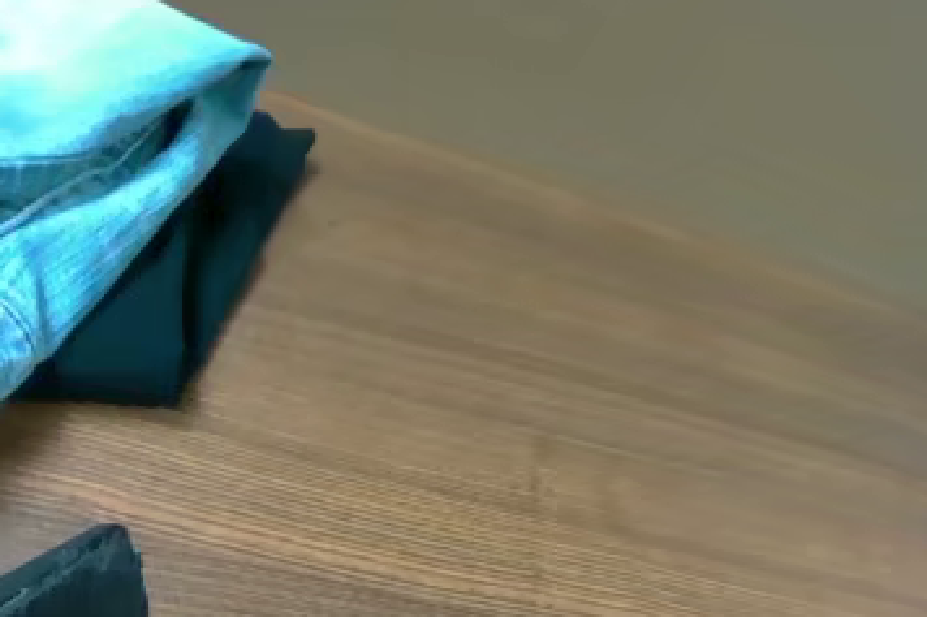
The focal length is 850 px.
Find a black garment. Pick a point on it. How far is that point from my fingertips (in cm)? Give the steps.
Where the fingertips would meet: at (550, 568), depth ≈ 9.5 cm
Black garment: at (126, 360), depth ≈ 30.1 cm
Ahead = object depth − fingertip depth = 30.1 − 9.5 = 20.6 cm
Right of the fingertips ≈ -15.4 cm
Down from the fingertips ≈ -0.1 cm
Total distance = √(ahead² + right² + down²) = √(20.6² + (-15.4)² + (-0.1)²) = 25.7 cm
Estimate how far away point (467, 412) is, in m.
0.384
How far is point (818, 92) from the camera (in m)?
0.604
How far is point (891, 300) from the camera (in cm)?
70.1
